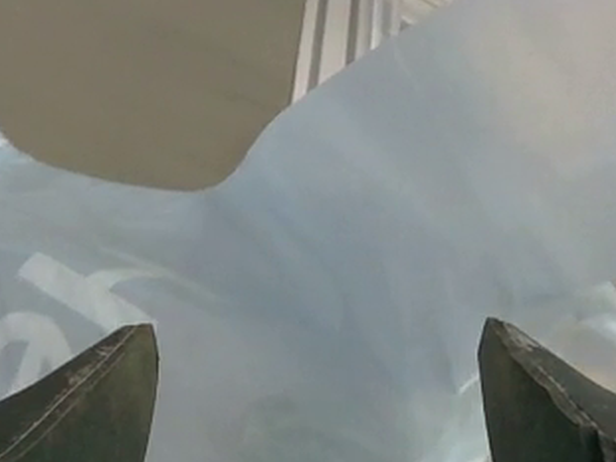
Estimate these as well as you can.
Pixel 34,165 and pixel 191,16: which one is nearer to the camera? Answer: That's pixel 34,165.
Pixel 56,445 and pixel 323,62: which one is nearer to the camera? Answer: That's pixel 56,445.
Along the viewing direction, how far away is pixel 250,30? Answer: Looks like 0.581 meters.
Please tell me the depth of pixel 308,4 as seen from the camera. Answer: About 0.629 meters.
